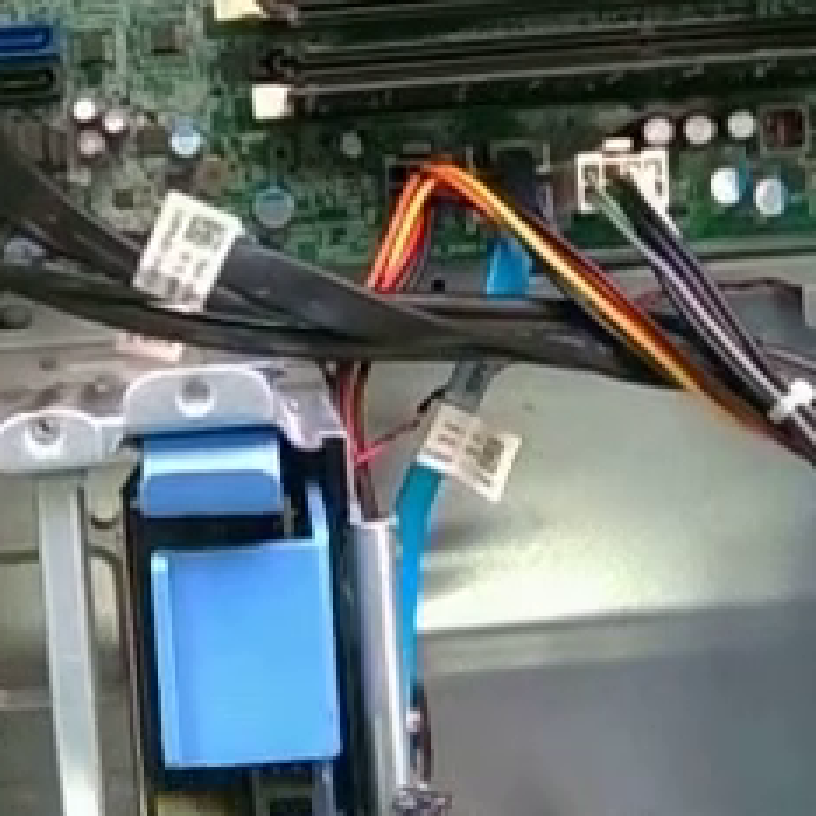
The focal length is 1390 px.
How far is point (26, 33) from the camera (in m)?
0.296
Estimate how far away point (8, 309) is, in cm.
31.3
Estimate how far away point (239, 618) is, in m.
0.165
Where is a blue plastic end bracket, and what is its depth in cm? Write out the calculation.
Location: (243, 611)
Endpoints: (239, 548), (252, 765)
Apparent span = √((252 − 239)² + (765 − 548)²) = 217 px
Actual span ≈ 2.6 cm
Distance from the camera = focal length × actual span / apparent span = 1390 × 2.6 / 217 = 16.7 cm
